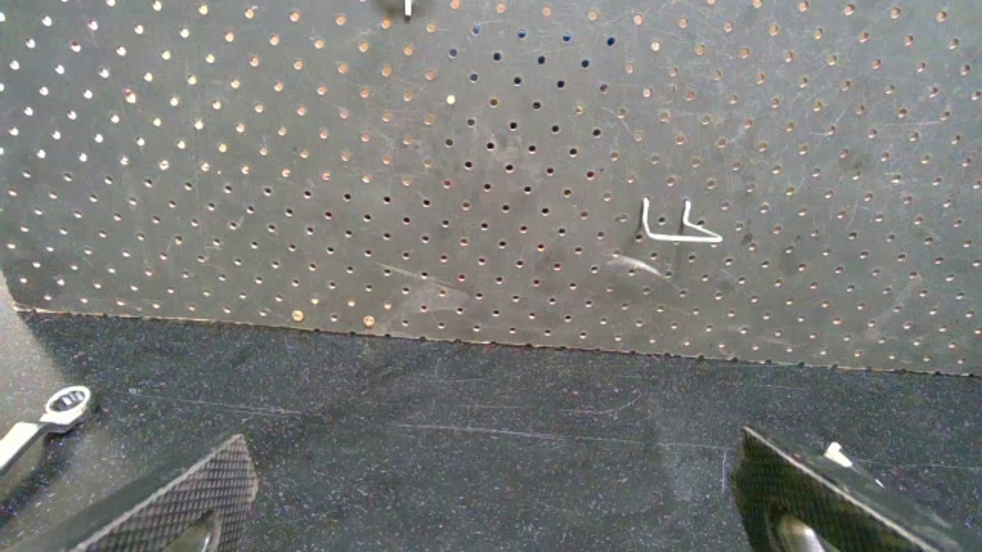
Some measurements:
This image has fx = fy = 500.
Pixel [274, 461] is 0.0 cm above the table.
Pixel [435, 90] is 17.2 cm above the table.
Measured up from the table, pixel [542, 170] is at 12.9 cm.
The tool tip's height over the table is 15.0 cm.
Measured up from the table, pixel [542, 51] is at 19.6 cm.
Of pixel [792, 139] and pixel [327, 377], pixel [792, 139] is higher.
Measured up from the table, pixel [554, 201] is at 11.0 cm.
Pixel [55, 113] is 14.4 cm above the table.
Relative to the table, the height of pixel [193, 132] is 13.8 cm.
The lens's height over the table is 23.0 cm.
